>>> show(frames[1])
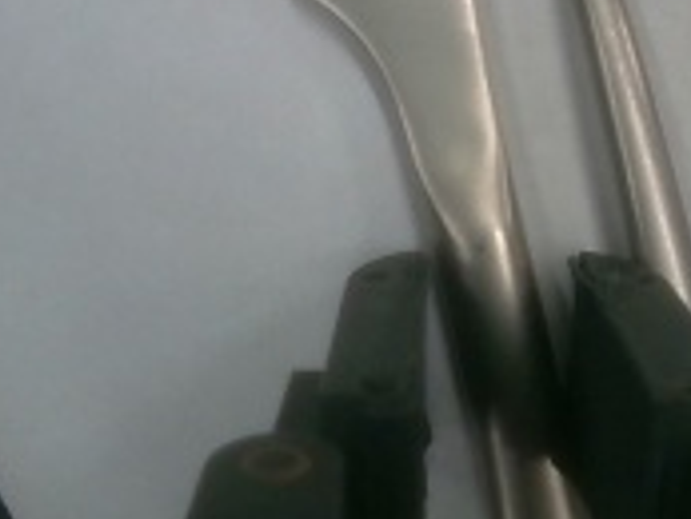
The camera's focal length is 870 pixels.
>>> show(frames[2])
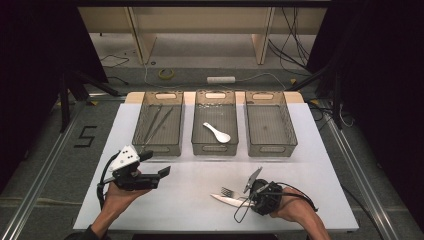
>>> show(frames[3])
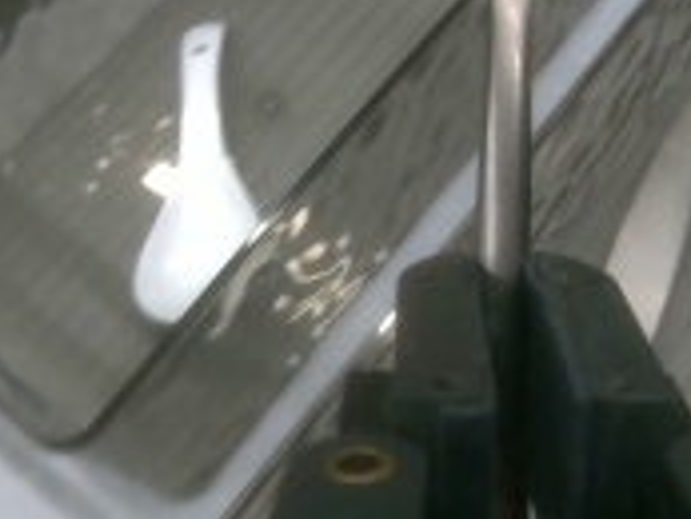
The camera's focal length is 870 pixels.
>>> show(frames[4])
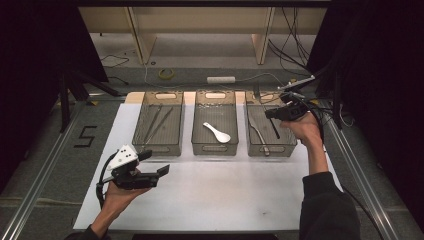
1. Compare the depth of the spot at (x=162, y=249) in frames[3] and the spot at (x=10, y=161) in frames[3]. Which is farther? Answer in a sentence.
The spot at (x=10, y=161) in frames[3] is deeper.
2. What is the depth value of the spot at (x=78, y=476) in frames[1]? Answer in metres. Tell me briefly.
0.117m, roughly.
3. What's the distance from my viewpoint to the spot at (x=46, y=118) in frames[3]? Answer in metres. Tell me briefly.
Somewhere near 0.345m.
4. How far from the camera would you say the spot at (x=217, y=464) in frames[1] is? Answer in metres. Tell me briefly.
Approximately 0.068m.
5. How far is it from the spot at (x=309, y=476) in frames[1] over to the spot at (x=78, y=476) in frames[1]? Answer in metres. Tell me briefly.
Around 0.061m, point to point.
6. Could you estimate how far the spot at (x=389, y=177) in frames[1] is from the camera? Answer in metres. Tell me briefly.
Around 0.109m.
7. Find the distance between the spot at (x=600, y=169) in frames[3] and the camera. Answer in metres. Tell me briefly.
Close to 0.273m.
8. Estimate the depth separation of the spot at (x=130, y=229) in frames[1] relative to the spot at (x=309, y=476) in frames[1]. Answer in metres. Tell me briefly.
0.047m more distance.
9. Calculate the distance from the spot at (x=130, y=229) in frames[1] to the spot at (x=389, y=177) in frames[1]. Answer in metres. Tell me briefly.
0.034m or so.
